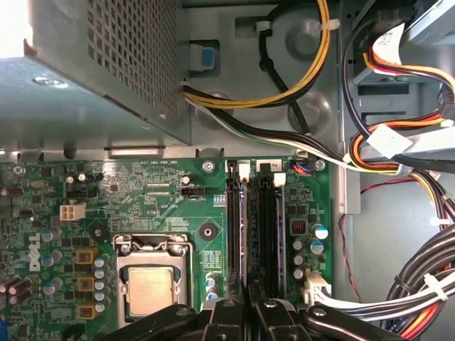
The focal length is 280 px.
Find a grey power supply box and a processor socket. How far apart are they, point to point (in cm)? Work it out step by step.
Grey power supply box: pixel (106, 64), depth ≈ 7.6 cm
Processor socket: pixel (150, 291), depth ≈ 18.3 cm
Gap across the image ≈ 10.8 cm
Depth gap = 18.3 − 7.6 = 10.7 cm
Straight-line distance = √(gap across the image² + depth gap²) = √(10.8² + 10.7²) = 15.2 cm
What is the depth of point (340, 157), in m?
0.17
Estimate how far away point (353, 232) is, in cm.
19.5
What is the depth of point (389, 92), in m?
0.19
